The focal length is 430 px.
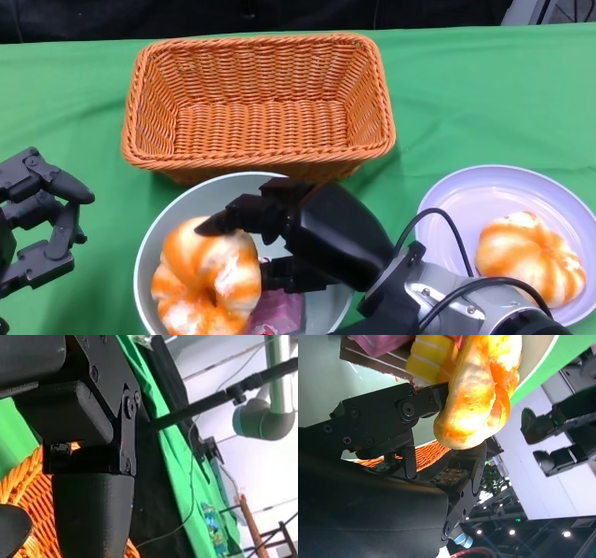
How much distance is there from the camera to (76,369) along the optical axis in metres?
0.12

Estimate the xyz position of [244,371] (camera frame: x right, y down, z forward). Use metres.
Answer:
(0.345, -0.272, 1.705)

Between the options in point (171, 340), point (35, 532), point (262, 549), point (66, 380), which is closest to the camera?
point (66, 380)

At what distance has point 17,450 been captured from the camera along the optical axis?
47.8cm

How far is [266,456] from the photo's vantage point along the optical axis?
6.022 feet

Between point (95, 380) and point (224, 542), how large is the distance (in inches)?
39.53

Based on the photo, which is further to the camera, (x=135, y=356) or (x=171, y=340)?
(x=171, y=340)

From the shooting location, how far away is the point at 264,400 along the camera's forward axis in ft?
4.72

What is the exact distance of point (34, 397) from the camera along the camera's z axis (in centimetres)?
12.4

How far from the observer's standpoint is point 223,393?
0.83 m

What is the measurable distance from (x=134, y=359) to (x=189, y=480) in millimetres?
288

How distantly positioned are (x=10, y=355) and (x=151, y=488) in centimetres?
82.6

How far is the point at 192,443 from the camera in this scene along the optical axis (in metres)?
1.24

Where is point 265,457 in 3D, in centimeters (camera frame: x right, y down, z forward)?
(46.1, 4.9, 183.6)

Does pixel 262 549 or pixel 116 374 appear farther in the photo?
pixel 262 549

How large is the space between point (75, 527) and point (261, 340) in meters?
1.62

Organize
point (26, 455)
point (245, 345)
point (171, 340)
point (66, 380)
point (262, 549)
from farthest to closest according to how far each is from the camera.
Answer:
point (245, 345) → point (171, 340) → point (262, 549) → point (26, 455) → point (66, 380)

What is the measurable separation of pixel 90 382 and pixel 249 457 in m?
1.76

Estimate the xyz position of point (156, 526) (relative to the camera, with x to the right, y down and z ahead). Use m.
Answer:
(0.015, 0.171, 0.922)

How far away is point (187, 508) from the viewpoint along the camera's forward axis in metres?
0.93

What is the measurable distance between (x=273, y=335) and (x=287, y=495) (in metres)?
0.80

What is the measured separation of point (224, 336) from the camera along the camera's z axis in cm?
165.2

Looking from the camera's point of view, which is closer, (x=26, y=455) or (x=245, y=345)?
(x=26, y=455)
